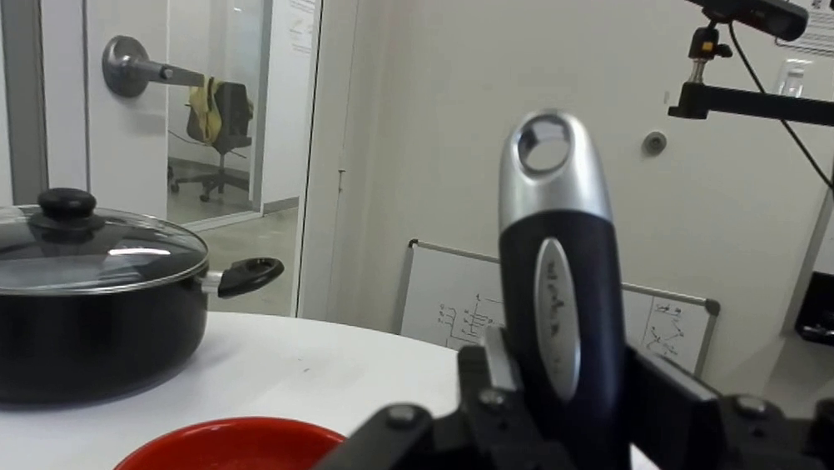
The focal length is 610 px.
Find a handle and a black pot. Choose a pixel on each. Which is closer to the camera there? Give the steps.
Handle: pixel (561, 277), depth ≈ 14.4 cm
Black pot: pixel (62, 286), depth ≈ 50.4 cm
Depths: 14.4 < 50.4
Closer to the camera: handle
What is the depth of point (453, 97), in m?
1.853
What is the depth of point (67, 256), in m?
0.546
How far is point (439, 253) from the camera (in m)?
1.988
